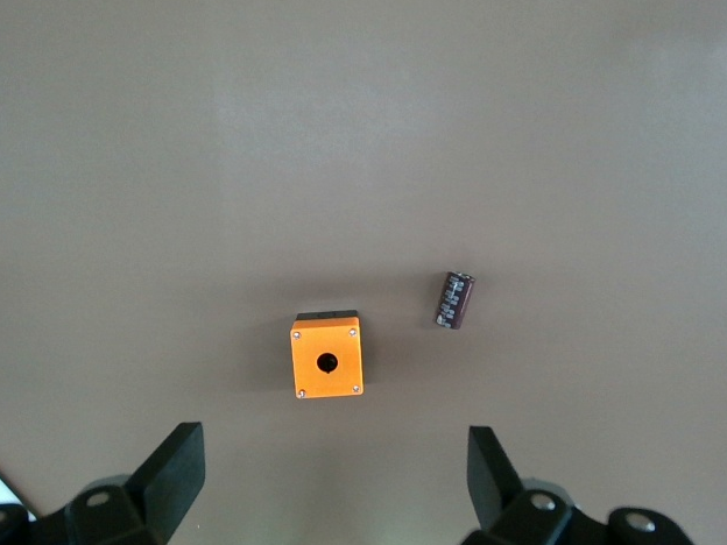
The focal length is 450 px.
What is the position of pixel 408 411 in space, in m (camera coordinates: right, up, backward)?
(0.055, -0.172, -0.556)

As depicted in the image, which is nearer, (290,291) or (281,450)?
(290,291)

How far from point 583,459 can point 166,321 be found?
1.803ft

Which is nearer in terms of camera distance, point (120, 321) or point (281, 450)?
point (120, 321)

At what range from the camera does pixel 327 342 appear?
18.51 inches

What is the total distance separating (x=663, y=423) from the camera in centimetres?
57.2

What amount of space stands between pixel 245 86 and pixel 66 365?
1.253ft

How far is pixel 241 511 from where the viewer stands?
575 millimetres

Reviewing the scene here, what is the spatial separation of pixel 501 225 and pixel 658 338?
25.0 centimetres

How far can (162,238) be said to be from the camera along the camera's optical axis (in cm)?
50.5

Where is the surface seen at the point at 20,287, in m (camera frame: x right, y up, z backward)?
(-0.388, -0.016, -0.510)

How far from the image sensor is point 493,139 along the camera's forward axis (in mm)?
496

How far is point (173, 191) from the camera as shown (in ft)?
1.62

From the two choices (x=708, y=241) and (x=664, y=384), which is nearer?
(x=708, y=241)

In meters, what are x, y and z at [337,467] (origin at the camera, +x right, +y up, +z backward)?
(-0.033, -0.246, -0.567)

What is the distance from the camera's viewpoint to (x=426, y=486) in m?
0.58

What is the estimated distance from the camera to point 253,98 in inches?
18.88

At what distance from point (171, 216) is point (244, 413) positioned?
249 millimetres

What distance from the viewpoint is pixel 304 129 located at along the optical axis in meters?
0.49

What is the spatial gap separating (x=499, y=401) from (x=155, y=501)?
19.82 inches

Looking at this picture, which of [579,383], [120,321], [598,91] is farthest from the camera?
[579,383]

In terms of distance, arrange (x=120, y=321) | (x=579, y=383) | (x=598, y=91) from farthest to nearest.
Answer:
1. (x=579, y=383)
2. (x=120, y=321)
3. (x=598, y=91)

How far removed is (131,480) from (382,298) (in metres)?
0.42
